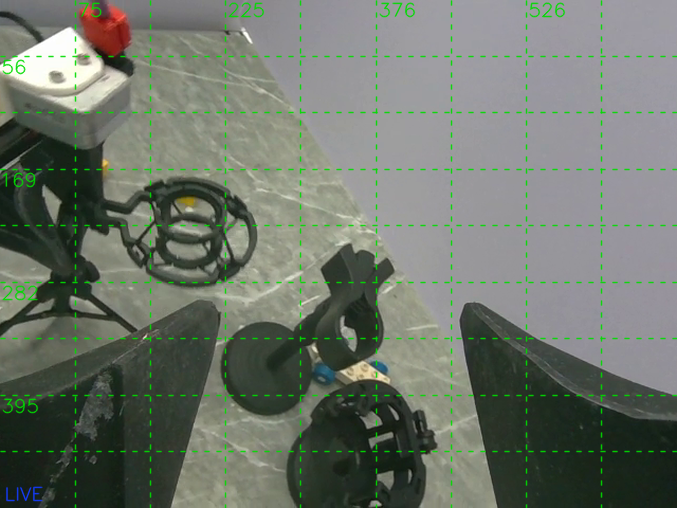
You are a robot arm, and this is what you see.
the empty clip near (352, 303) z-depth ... 37.5 cm
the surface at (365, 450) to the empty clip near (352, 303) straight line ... 12.6 cm
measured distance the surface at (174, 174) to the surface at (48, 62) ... 40.8 cm
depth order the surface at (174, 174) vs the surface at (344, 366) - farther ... the surface at (174, 174)
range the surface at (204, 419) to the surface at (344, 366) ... 21.5 cm
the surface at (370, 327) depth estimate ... 37.0 cm
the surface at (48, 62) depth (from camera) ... 22.9 cm
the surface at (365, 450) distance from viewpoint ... 38.6 cm
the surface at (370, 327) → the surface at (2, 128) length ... 27.0 cm
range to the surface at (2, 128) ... 25.0 cm
